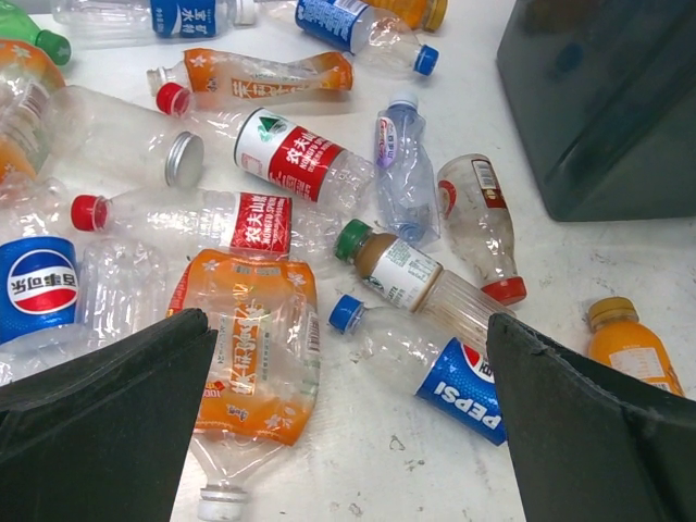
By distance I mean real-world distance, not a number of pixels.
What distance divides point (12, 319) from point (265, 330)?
0.619 feet

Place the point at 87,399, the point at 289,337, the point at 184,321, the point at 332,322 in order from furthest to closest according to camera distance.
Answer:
the point at 332,322, the point at 289,337, the point at 184,321, the point at 87,399

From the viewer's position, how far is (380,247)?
1.346 feet

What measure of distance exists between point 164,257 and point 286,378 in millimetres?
149

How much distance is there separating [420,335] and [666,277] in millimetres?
303

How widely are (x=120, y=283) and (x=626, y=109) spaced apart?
17.47 inches

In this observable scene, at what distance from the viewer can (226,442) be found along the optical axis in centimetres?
34.0

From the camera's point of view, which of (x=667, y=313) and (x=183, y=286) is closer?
(x=183, y=286)

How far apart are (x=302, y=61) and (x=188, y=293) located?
31.0 centimetres

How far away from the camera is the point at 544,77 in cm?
49.8

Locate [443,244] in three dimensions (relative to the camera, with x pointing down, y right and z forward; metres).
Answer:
(-0.017, 0.097, 0.478)

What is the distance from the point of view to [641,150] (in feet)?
1.336

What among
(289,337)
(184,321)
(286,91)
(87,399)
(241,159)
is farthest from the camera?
(286,91)

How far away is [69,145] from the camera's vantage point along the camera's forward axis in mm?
439

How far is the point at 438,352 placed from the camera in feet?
1.211

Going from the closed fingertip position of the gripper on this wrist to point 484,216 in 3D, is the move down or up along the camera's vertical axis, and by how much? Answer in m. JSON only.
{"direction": "up", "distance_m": 0.060}

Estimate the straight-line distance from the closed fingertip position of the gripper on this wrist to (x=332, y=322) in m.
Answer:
0.254

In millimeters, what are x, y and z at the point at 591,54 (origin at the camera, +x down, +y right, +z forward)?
(-190, 224, 425)

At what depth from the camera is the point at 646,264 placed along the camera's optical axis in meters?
0.493

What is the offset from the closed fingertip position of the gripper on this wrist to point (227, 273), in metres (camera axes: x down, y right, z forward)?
(-0.009, -0.093, 0.220)

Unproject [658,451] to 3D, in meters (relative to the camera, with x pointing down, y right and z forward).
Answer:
(0.025, 0.041, 0.059)

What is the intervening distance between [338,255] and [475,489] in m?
0.229

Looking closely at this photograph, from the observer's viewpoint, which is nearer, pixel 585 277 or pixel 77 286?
pixel 77 286

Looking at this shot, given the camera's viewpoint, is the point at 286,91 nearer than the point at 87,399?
No

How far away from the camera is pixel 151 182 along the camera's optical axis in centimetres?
42.9

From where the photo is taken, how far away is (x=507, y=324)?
0.128 m

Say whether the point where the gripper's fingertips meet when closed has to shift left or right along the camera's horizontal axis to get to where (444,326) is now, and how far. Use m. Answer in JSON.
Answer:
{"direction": "right", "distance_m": 0.081}
